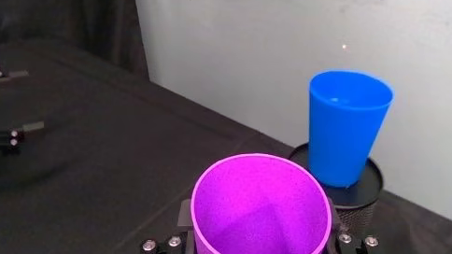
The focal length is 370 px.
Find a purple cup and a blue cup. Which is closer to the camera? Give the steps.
Purple cup: pixel (261, 211), depth ≈ 16.9 cm
Blue cup: pixel (356, 113), depth ≈ 25.8 cm
Compare the depths: 16.9 < 25.8
Closer: purple cup
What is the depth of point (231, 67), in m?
0.928
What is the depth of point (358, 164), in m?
0.292
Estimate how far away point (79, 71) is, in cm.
68.2
